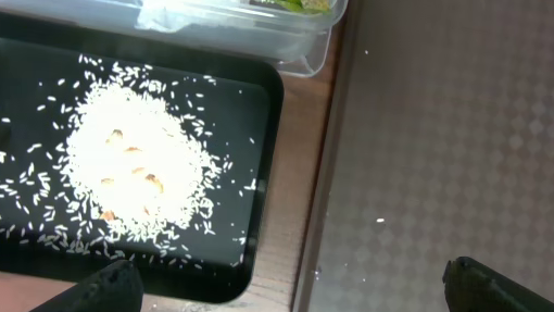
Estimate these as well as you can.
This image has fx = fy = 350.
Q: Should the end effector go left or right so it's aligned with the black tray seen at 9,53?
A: Left, I think.
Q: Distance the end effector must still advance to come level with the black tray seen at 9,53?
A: About 236 mm.
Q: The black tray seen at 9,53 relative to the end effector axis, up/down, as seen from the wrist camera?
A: Offset is 16 mm up.
